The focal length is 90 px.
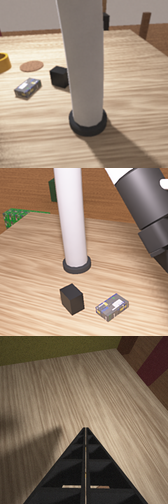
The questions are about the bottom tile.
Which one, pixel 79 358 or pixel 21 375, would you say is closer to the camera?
pixel 21 375

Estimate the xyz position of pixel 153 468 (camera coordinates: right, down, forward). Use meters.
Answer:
(0.259, 0.179, 0.316)

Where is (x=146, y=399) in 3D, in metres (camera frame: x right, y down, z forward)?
(0.325, -0.108, 0.440)

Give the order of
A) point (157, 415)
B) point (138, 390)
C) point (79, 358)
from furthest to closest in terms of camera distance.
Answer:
point (79, 358), point (138, 390), point (157, 415)

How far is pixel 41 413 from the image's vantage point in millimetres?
358

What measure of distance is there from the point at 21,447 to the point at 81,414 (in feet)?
0.83

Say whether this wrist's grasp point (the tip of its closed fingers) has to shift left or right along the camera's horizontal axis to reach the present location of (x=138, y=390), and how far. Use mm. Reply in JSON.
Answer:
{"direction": "right", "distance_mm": 292}

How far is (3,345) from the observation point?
37.7cm

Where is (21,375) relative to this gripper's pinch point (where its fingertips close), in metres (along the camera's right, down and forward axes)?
(-0.317, -0.244, 0.283)

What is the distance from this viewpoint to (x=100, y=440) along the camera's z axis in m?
0.34

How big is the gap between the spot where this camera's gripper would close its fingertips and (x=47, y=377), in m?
0.42

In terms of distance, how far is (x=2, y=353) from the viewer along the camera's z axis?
0.40 m

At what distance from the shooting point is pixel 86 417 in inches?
14.58

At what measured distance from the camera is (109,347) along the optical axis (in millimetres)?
570

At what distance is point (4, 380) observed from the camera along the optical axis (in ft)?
1.33

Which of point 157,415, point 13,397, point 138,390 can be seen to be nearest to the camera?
point 13,397

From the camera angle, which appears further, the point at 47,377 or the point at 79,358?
the point at 79,358

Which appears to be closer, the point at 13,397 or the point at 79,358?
the point at 13,397

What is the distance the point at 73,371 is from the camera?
469 mm

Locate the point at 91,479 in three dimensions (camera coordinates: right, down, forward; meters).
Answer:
(0.006, 0.053, 0.075)

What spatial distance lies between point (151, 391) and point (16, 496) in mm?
713

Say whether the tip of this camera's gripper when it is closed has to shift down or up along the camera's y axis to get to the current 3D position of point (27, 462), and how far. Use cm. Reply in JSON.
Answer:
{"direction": "down", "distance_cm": 12.5}

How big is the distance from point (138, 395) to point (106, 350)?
38.7 cm

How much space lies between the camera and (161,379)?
6.278ft

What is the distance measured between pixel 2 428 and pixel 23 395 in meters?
0.16

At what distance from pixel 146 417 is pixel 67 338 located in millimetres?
559

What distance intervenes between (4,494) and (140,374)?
239.5cm
